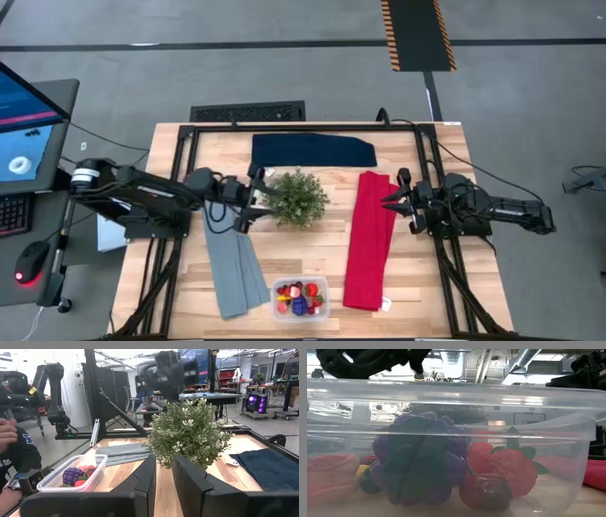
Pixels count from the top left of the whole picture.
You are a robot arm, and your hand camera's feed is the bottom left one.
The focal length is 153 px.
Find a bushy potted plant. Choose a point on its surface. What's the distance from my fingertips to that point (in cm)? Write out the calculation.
Where the fingertips would meet: at (164, 460), depth ≈ 10.9 cm
Bushy potted plant: at (186, 433), depth ≈ 29.4 cm
Forward = object depth − fingertip depth = 29.4 − 10.9 = 18.5 cm
Right of the fingertips ≈ 6.1 cm
Down from the fingertips ≈ -2.1 cm
Straight-line distance = √(forward² + right² + down²) = √(18.5² + 6.1² + (-2.1)²) = 19.6 cm
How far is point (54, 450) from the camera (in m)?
3.03
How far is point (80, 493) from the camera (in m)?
0.04
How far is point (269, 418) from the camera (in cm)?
393.0
